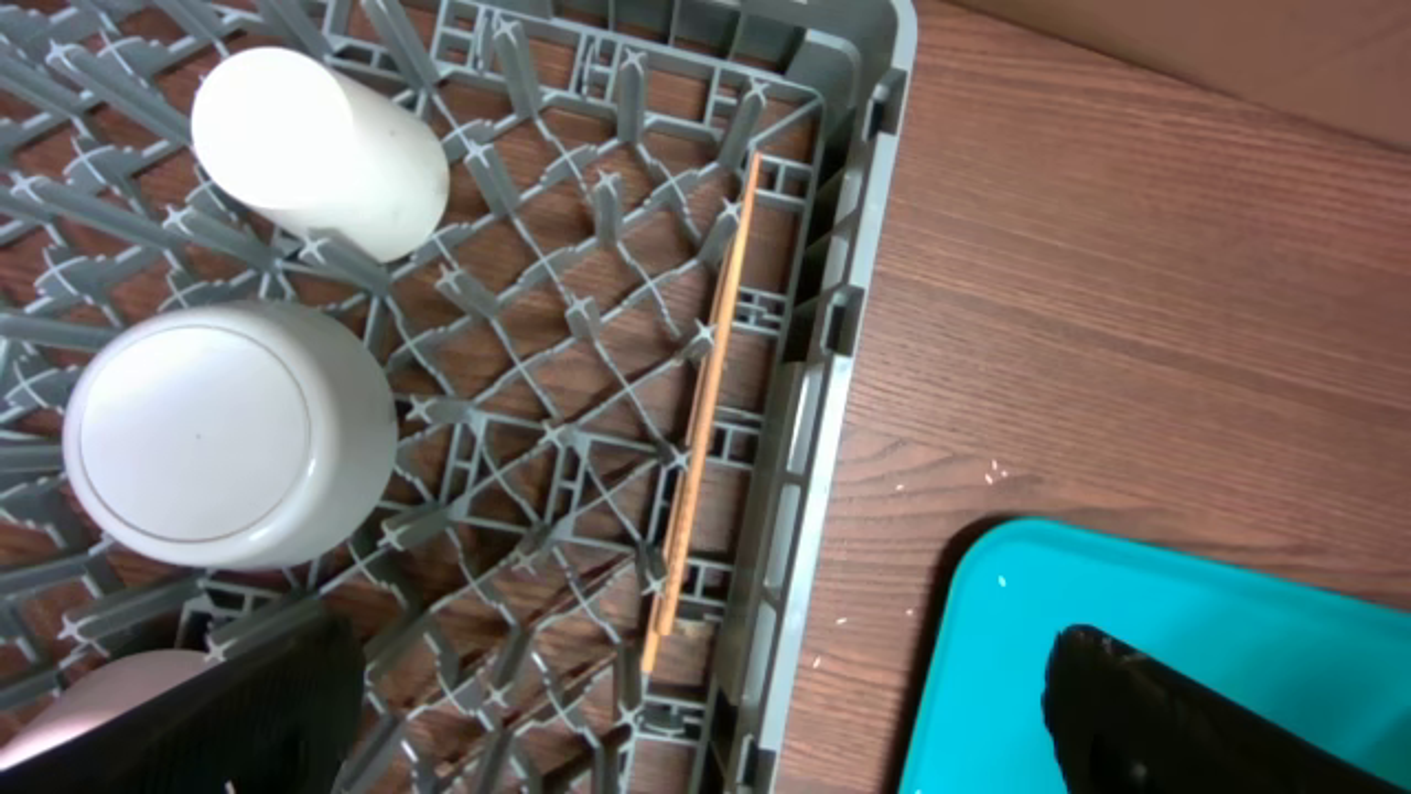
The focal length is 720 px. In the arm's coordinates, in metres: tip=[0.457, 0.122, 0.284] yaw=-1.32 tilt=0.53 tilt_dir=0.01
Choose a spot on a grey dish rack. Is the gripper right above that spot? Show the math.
Grey dish rack: at (128, 241)
Where the gripper would land: (630, 495)
Offset right in the picture ≈ -0.228 m
Offset up in the picture ≈ 0.115 m
Picture right, in the arm's axes = (cos(yaw), sin(yaw)) = (cos(-1.32), sin(-1.32)) = (0.248, -0.969)
Picture up, in the arm's axes = (-sin(yaw), cos(yaw)) = (0.969, 0.248)
Move = offset right × picture right + offset up × picture up = -0.228 × (0.248, -0.969) + 0.115 × (0.969, 0.248) = (0.055, 0.249) m
Goal = tip + move = (0.457, 0.122) + (0.055, 0.249) = (0.512, 0.371) m
Length of the move = √(0.055² + 0.249²) = 0.255 m
Lined up (within 0.02 m)? 0.255 ≥ 0.02, so no
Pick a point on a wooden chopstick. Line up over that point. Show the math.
Wooden chopstick: at (728, 294)
Where the gripper would land: (630, 495)
Offset right in the picture ≈ 0.042 m
Offset up in the picture ≈ 0.097 m
Picture right, in the arm's axes = (cos(yaw), sin(yaw)) = (cos(-1.32), sin(-1.32)) = (0.248, -0.969)
Picture up, in the arm's axes = (-sin(yaw), cos(yaw)) = (0.969, 0.248)
Move = offset right × picture right + offset up × picture up = 0.042 × (0.248, -0.969) + 0.097 × (0.969, 0.248) = (0.104, -0.017) m
Goal = tip + move = (0.457, 0.122) + (0.104, -0.017) = (0.561, 0.105) m
Length of the move = √(0.104² + (-0.017)²) = 0.105 m
Lined up already (within 0.02 m)? 0.105 ≥ 0.02, so no
